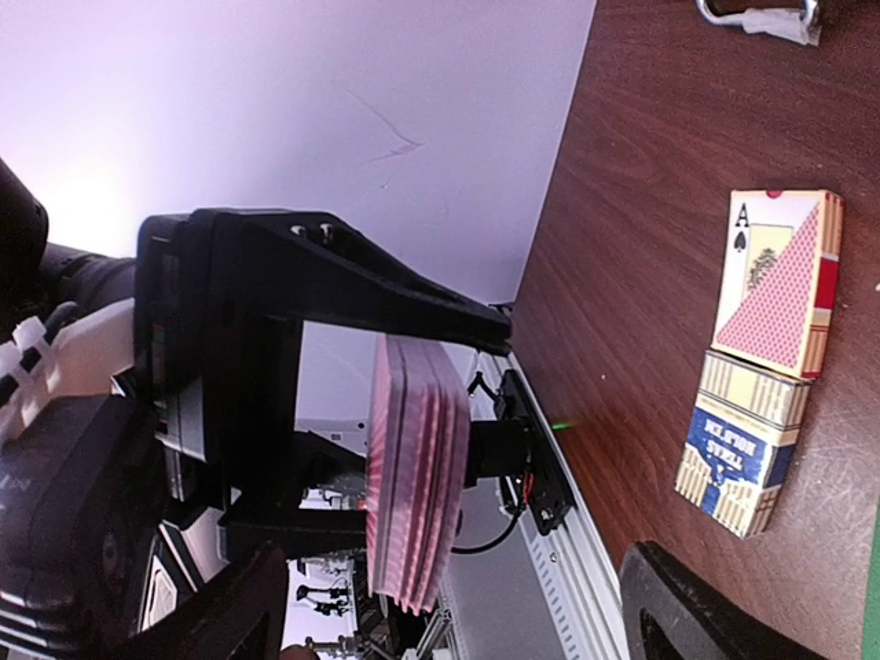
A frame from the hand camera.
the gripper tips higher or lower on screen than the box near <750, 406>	lower
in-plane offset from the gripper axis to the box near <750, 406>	right: 15.7 cm, down: 3.4 cm
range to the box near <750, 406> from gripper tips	19.6 cm
